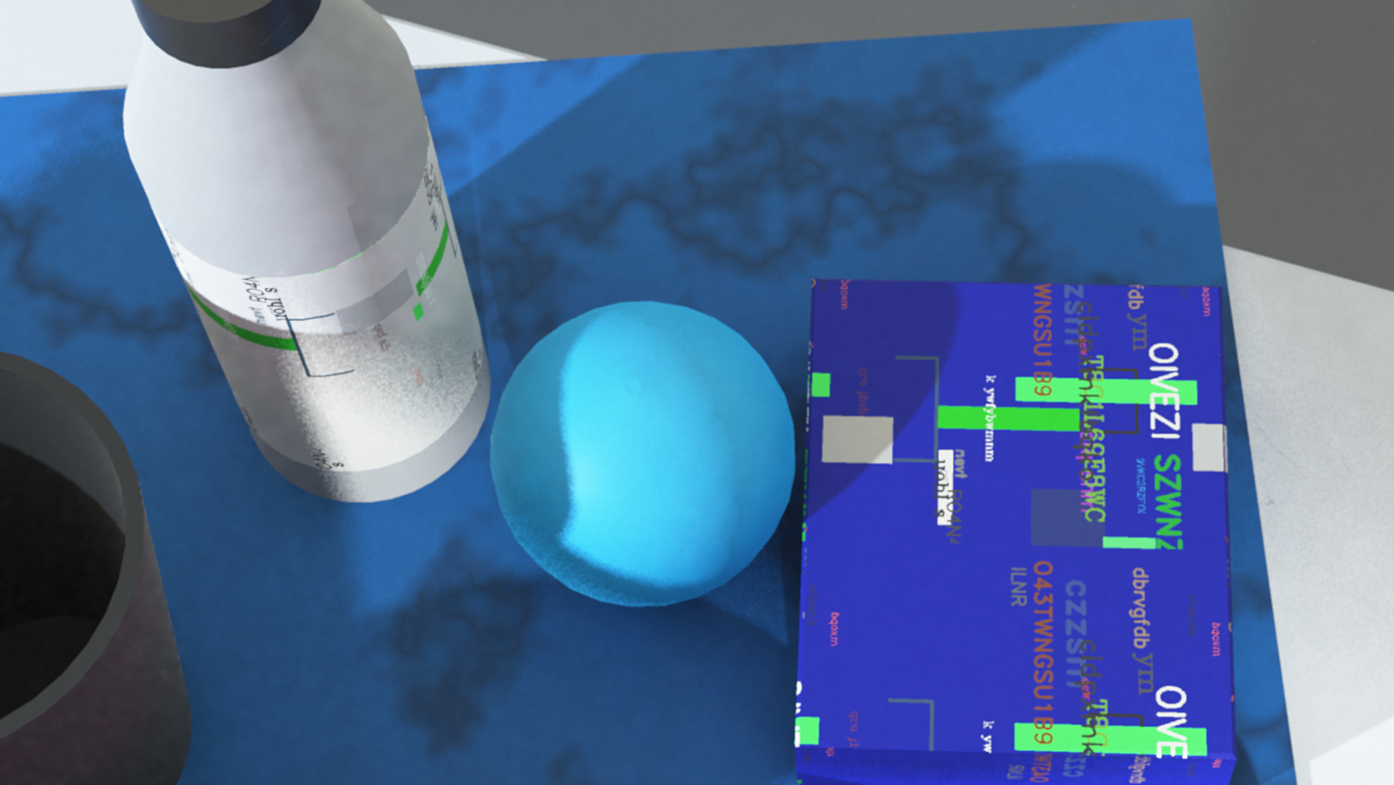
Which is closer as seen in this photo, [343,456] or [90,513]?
[90,513]

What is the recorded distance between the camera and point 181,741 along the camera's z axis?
1.819ft

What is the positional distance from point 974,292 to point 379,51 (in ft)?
0.450

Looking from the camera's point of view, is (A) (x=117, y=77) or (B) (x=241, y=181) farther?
(A) (x=117, y=77)

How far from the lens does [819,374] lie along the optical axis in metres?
0.563

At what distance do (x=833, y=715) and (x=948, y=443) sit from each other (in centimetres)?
5.7

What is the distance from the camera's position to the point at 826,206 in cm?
60.9

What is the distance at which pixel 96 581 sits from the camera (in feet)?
1.828

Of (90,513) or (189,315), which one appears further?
(189,315)

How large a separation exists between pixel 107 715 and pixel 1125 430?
7.57 inches

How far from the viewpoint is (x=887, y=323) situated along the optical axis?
566 millimetres

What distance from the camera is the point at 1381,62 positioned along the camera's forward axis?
1.586m

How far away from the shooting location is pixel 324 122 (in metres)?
0.477

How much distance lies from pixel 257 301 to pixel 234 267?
0.012 metres

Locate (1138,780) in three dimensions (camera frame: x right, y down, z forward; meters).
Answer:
(0.080, 0.070, 0.539)

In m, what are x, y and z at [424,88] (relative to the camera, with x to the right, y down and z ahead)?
(-0.057, -0.064, 0.626)

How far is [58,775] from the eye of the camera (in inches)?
19.75
